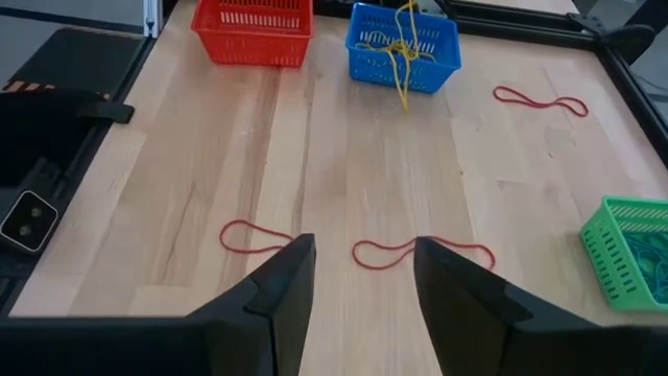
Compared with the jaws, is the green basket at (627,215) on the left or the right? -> Right.
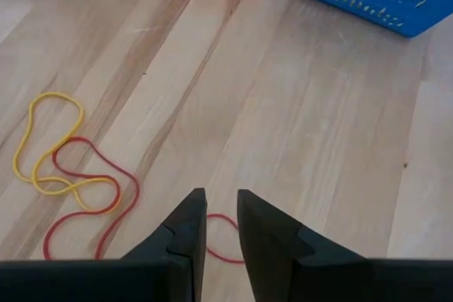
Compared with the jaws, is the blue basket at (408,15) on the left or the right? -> Right.
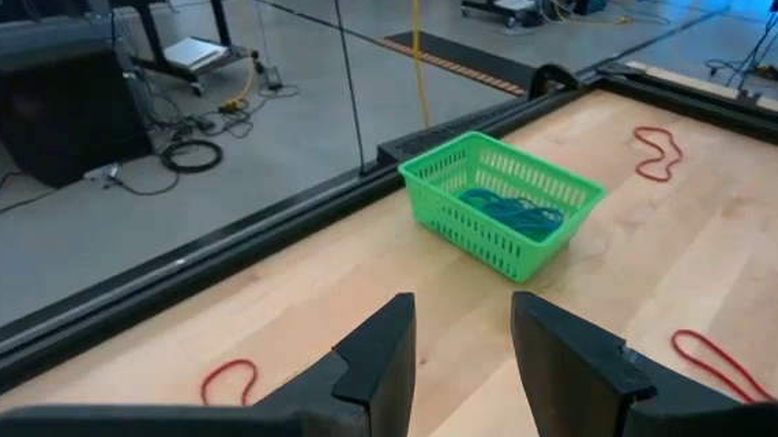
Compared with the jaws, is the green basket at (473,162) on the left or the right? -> Right.
